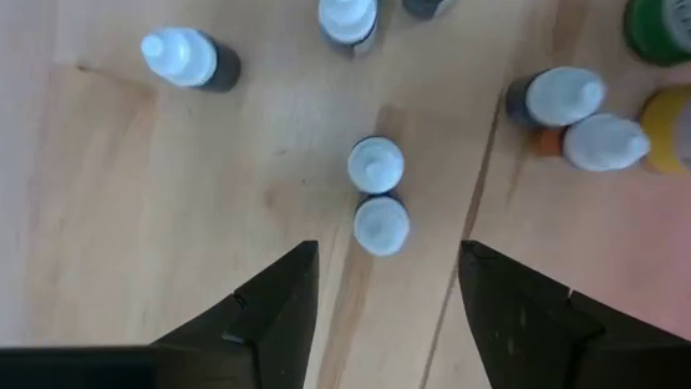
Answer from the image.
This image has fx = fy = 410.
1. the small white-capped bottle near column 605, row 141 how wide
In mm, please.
approximately 17 millimeters
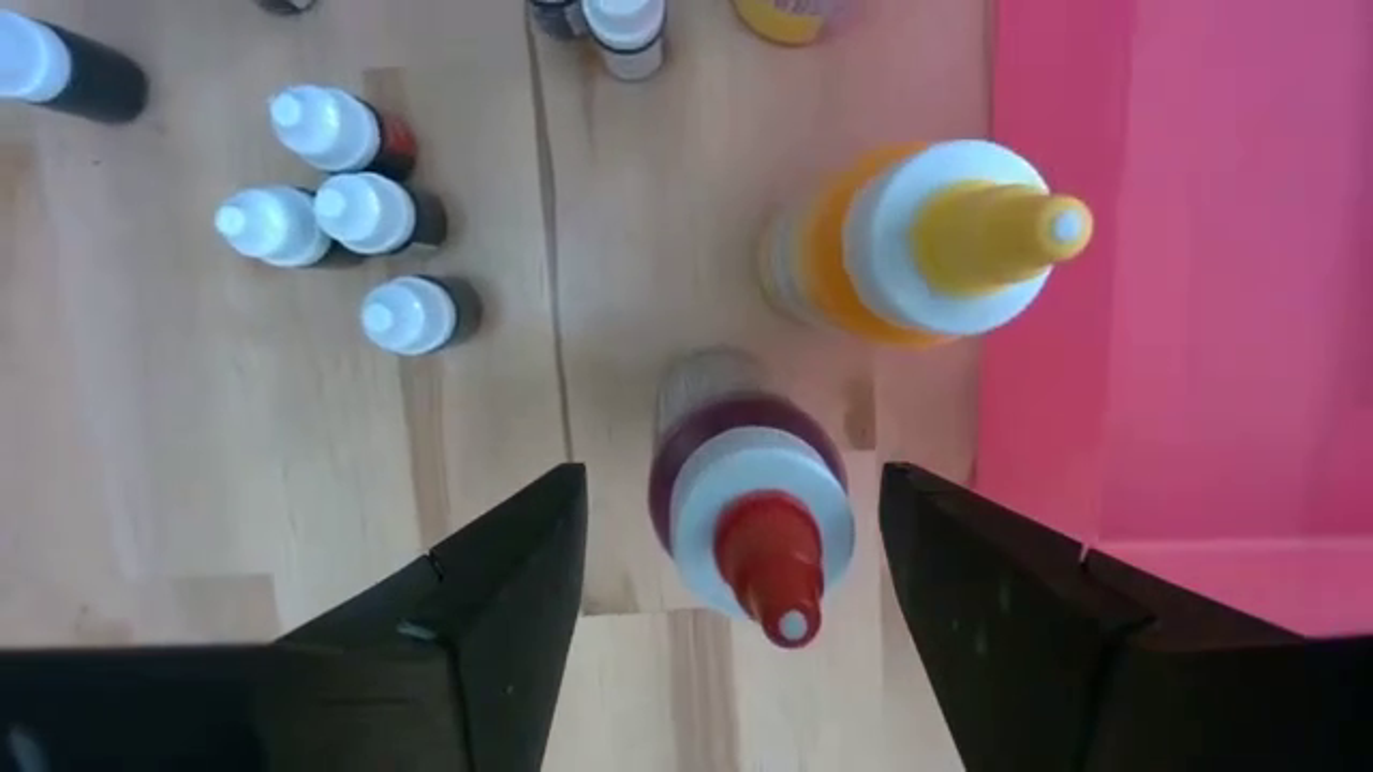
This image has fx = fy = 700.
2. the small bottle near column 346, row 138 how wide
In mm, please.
approximately 17 millimeters
